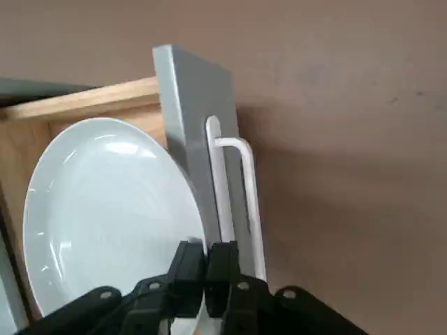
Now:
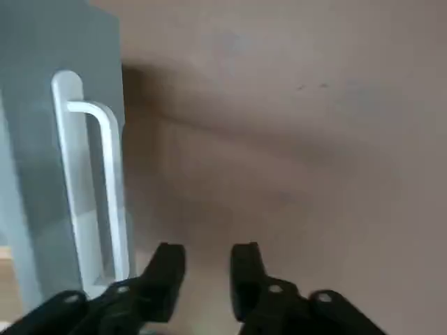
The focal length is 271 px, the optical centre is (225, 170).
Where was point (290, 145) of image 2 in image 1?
[390, 157]
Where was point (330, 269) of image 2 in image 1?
out of view
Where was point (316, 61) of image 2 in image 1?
[405, 70]
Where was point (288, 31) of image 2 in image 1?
[371, 49]
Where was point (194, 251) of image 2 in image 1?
[299, 277]
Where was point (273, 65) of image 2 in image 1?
[359, 83]
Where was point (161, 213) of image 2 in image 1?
[263, 240]
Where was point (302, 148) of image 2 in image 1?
[404, 158]
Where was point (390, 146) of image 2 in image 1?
out of view
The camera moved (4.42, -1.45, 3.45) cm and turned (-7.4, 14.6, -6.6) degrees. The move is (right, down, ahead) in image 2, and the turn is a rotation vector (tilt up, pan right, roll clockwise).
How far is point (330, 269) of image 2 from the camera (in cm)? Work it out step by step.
Same point in image 1: out of view, so can't triangulate
Estimated depth ≈ 50.2 cm
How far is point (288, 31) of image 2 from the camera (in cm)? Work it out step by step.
Same point in image 1: (371, 49)
Lens distortion: small
Corrected for the turn = (371, 49) rotated by (7.4, -14.6, 6.6) degrees = (311, 33)
Shift in x = 311 − 288 = 23 px
Pixels from centre = 311 − 225 = 86 px
Depth = (focal length × move right − pixels from centre × move ahead) / shift = (271 × 4.42 − 86 × 3.45) / 23 = (1197.82 − 296.7) / 23 = 901.12 / 23 = 39.2 cm
